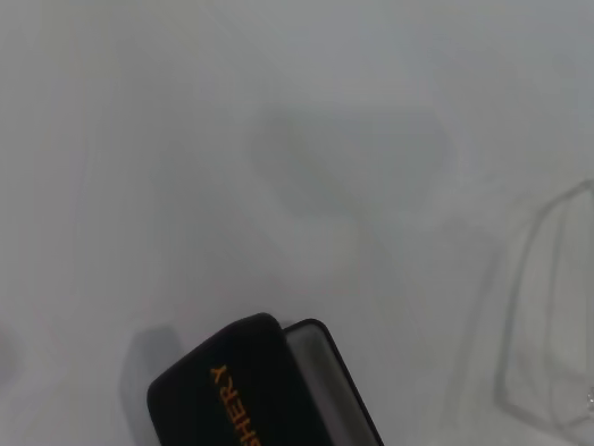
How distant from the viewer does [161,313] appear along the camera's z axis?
29.1cm

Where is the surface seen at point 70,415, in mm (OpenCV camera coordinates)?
(-87, 74, 268)

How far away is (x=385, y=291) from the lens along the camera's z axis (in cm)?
32.4

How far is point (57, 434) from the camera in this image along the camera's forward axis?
265 millimetres

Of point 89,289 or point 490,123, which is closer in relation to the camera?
point 89,289

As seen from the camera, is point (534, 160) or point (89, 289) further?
point (534, 160)

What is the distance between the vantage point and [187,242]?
0.307 m

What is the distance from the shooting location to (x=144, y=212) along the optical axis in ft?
1.008

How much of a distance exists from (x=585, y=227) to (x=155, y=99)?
23.2 centimetres

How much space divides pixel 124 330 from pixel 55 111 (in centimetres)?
10.8

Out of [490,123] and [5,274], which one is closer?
[5,274]

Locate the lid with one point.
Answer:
[236,411]

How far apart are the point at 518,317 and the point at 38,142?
23.8 centimetres

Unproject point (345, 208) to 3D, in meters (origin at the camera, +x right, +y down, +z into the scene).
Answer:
(0.024, -0.007, 0.336)

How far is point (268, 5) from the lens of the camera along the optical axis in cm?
37.8

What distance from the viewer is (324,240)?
32.6 cm

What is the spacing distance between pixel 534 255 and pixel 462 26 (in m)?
0.144

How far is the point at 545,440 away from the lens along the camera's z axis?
0.316m
